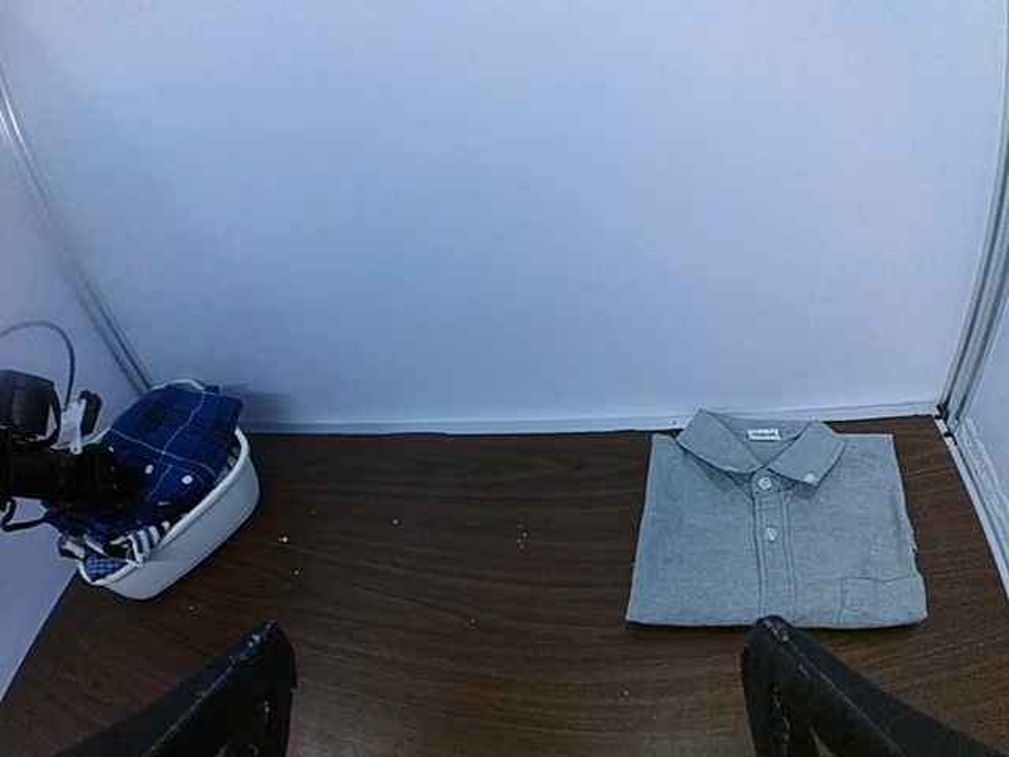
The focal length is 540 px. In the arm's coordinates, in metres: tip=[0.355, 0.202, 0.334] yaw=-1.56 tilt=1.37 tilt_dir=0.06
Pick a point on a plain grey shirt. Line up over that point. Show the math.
Plain grey shirt: at (773, 516)
Spot straight below the gripper: below the picture
Gap right in the picture ≈ 0.161 m
Gap up in the picture ≈ 0.223 m
Picture right, in the arm's axes = (cos(yaw), sin(yaw)) = (cos(-1.56), sin(-1.56)) = (0.011, -1.000)
Picture up, in the arm's axes = (-sin(yaw), cos(yaw)) = (1.000, 0.011)
Move = gap right * picture right + gap up * picture up = 0.161 * (0.011, -1.000) + 0.223 * (1.000, 0.011) = (0.225, -0.159) m
Goal = tip + move = (0.355, 0.202) + (0.225, -0.159) = (0.580, 0.043) m
Length of the move = sqrt(0.225^2 + (-0.159)^2) = 0.276 m
Lined up to begin with (within 0.02 m)? 0.276 >= 0.02, so no
